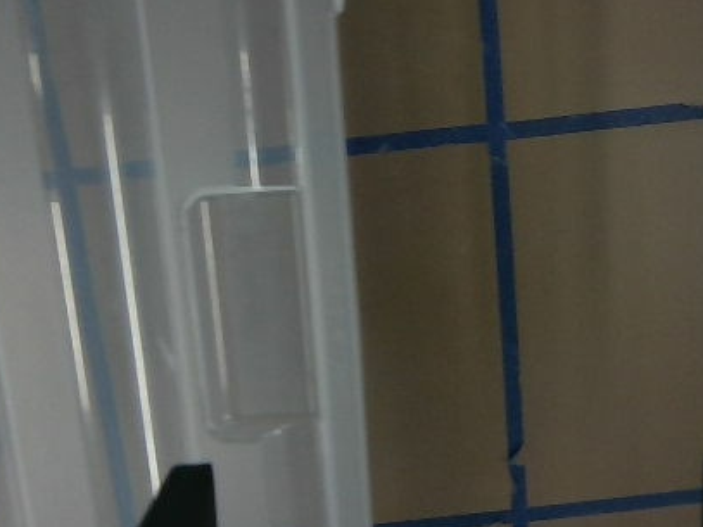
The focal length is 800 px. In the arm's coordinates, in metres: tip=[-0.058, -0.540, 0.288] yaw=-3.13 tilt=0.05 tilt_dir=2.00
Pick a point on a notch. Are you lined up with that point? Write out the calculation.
Notch: at (256, 310)
Spot straight below the gripper: (407, 209)
Gap right in the image ≈ -0.087 m
Gap up in the image ≈ -0.057 m
Image right, in the arm's axes = (cos(yaw), sin(yaw)) = (cos(-3.13), sin(-3.13)) = (-1.000, -0.012)
Image up, in the arm's axes = (-sin(yaw), cos(yaw)) = (0.012, -1.000)
Move = gap right · image right + gap up · image up = -0.087 · (-1.000, -0.012) + (-0.057) · (0.012, -1.000) = (0.086, 0.058) m
Goal = tip + move = (-0.058, -0.540) + (0.086, 0.058) = (0.028, -0.482) m
Length of the move = √(0.086² + 0.058²) = 0.104 m
Lined up (within 0.02 m)? 0.104 ≥ 0.02, so no
